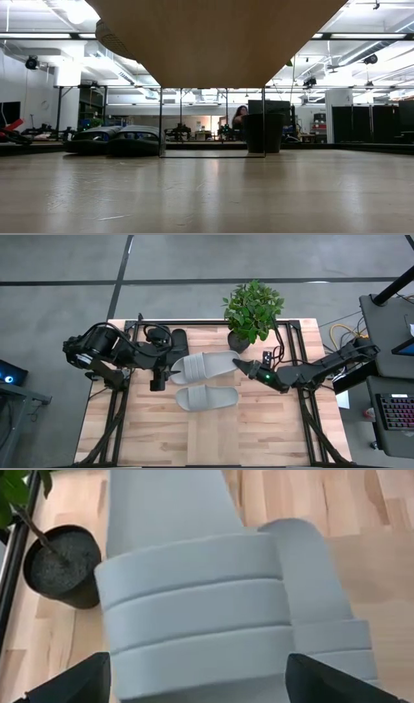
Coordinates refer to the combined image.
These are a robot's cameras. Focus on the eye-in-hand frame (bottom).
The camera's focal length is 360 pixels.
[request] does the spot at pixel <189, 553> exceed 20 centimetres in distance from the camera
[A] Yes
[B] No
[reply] [B] No
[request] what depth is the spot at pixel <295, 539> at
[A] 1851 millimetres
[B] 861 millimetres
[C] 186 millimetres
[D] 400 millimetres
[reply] [D] 400 millimetres
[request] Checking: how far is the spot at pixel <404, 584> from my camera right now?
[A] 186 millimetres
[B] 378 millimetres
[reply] [B] 378 millimetres
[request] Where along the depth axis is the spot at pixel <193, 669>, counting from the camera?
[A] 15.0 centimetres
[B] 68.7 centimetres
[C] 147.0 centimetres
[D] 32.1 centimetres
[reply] [A] 15.0 centimetres
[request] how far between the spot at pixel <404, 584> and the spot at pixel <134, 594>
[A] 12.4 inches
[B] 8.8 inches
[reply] [A] 12.4 inches
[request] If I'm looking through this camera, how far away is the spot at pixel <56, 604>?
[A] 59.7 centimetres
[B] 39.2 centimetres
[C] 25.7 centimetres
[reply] [A] 59.7 centimetres
